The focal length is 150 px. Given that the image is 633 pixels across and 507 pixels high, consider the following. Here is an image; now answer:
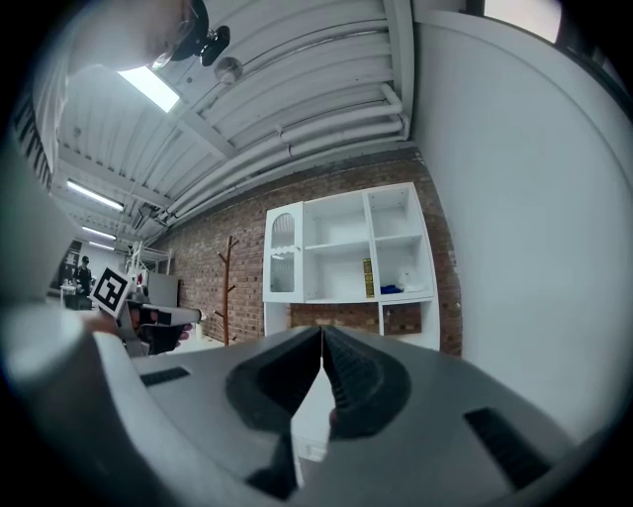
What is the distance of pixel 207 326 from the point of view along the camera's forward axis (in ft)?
4.839

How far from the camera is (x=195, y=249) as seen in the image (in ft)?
6.134

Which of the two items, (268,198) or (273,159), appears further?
(268,198)

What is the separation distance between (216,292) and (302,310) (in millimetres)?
1148

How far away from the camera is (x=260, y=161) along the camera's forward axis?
1.282 m

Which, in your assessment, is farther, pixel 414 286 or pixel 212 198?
pixel 212 198

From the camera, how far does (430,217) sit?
0.974 metres

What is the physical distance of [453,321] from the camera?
0.771 metres

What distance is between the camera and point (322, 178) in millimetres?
1360

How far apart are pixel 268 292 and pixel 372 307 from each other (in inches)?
27.74

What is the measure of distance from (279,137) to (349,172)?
2.274 ft

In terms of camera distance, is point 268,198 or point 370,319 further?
point 268,198

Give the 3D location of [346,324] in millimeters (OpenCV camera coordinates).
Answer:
(179, 508, 1008)

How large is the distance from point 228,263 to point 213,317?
1033 millimetres

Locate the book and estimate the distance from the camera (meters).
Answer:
(368, 278), 0.816 meters

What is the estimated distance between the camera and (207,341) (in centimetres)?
128.7

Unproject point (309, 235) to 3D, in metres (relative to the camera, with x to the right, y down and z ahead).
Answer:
(-0.084, -0.123, 0.990)

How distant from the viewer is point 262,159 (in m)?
1.276
